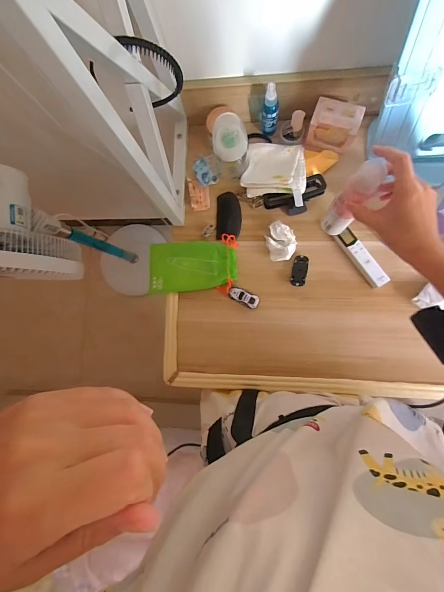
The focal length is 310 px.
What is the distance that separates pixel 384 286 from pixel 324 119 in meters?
0.342

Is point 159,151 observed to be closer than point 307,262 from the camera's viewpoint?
Yes

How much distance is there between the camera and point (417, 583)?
17.3cm

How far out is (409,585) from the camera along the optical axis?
172 mm

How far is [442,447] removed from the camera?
433 mm

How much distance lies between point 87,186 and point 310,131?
78.0cm

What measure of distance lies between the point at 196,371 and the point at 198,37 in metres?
0.610

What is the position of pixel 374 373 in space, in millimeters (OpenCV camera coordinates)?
(287, 146, 579)

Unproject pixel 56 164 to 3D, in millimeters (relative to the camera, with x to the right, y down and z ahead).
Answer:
(-516, -410, 958)

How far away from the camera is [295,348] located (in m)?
0.637

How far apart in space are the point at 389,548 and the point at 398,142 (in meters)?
0.543

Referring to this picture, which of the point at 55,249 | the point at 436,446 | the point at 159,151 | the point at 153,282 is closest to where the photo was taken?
the point at 436,446

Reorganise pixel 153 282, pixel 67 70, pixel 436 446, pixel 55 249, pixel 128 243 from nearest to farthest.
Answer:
pixel 67 70
pixel 436 446
pixel 153 282
pixel 55 249
pixel 128 243

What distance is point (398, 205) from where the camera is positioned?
364 millimetres

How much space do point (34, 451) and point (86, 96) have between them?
0.309m

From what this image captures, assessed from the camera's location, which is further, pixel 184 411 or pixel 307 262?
pixel 184 411

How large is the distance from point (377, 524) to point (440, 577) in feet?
0.129

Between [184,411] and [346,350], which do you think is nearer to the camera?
[346,350]

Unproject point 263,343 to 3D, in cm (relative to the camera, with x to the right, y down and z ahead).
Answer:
(8.7, 10.1, 65.3)

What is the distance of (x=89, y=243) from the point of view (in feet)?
3.175

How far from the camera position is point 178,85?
1.456 feet

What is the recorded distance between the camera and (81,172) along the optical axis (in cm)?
102.1

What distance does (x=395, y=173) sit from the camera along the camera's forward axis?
36.3cm
